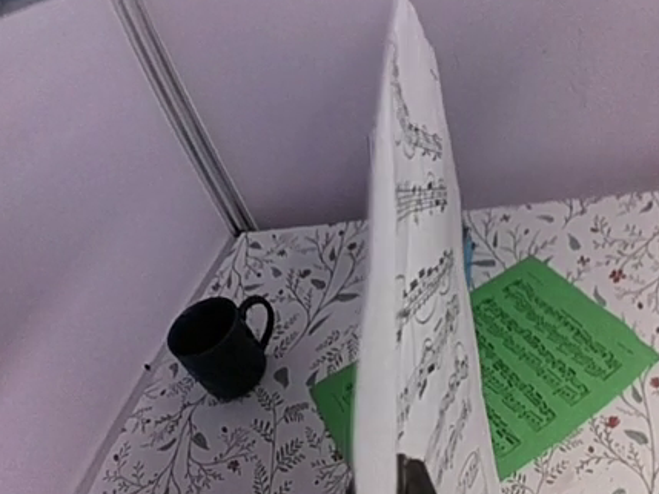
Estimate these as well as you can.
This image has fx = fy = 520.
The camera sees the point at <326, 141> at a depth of 74 cm.
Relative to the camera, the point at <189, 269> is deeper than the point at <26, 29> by 26 cm.
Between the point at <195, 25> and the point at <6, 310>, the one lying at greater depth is the point at <195, 25>.
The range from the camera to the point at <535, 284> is 54 cm.
